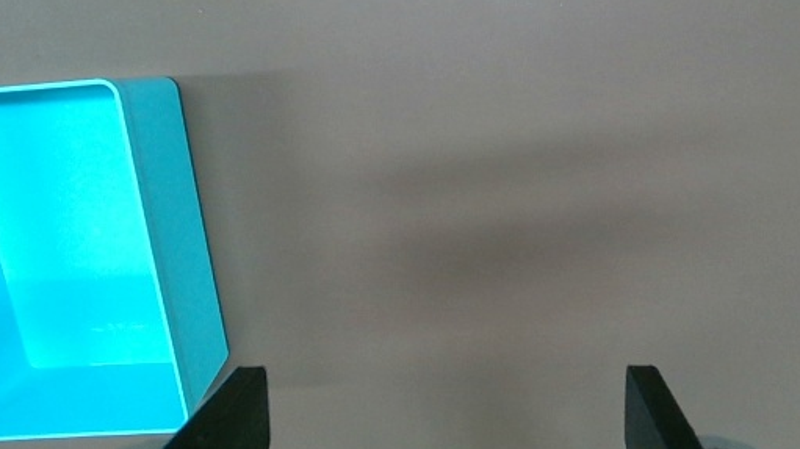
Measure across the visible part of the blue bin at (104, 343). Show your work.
Physical size ≈ 32.9 cm
Edges: (96, 80), (105, 433)
Apparent size = √((105 - 96)² + (433 - 80)²) = 353 px
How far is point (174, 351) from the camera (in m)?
0.520
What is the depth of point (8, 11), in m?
0.556
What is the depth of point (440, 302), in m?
0.615
